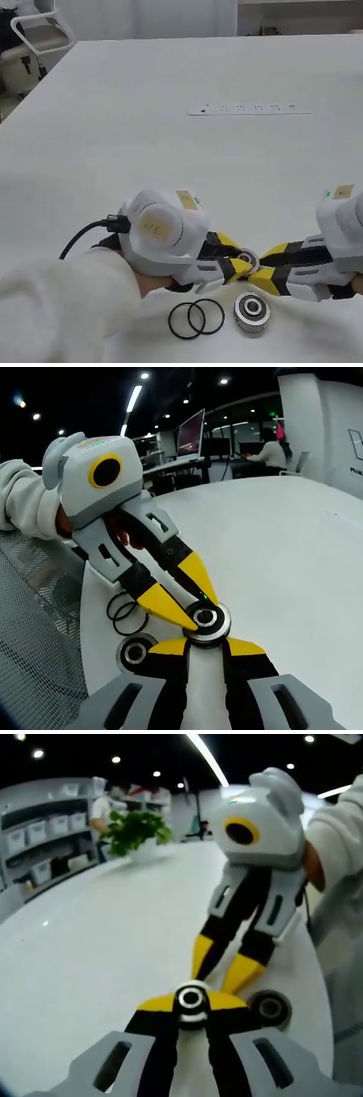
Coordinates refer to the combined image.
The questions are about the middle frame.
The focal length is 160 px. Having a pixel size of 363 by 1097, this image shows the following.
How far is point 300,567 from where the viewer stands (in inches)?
6.44

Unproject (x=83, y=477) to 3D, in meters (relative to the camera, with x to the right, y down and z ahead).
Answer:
(-0.069, -0.049, 0.087)

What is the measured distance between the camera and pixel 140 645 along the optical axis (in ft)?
0.35

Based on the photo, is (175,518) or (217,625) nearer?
(217,625)

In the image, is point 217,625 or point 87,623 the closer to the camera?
point 217,625

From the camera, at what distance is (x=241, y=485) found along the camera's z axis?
55.9 centimetres

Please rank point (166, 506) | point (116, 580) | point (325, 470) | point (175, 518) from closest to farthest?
point (116, 580) < point (175, 518) < point (166, 506) < point (325, 470)

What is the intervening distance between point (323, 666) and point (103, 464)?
9.26 inches

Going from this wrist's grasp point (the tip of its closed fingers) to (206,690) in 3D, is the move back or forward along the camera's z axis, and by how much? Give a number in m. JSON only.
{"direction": "back", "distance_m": 0.035}

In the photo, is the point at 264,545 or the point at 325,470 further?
the point at 325,470

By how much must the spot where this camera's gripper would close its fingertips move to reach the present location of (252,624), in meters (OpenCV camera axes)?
(0.040, -0.001, 0.004)

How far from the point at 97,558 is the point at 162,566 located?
0.188 ft

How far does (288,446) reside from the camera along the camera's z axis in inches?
61.83

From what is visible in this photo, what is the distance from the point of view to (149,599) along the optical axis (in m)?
0.11

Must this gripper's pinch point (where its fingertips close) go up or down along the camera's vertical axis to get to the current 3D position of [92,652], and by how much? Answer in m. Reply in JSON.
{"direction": "down", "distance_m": 0.033}

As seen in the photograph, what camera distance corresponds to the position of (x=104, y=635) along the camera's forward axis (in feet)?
0.46

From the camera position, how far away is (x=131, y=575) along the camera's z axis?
113 mm

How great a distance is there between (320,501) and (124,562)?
572 millimetres

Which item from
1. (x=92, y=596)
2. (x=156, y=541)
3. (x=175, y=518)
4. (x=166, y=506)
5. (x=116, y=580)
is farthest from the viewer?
(x=166, y=506)

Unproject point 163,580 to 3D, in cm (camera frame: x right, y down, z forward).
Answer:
(-2.3, 3.9, 19.5)

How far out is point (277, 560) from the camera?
184mm

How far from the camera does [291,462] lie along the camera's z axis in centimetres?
167.0

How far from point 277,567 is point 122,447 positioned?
20.9cm

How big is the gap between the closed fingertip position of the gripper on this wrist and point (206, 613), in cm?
1.8

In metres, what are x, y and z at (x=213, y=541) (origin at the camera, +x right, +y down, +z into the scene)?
(0.051, -0.012, 0.249)

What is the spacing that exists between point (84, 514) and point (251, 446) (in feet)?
11.78

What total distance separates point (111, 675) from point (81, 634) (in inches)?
2.74
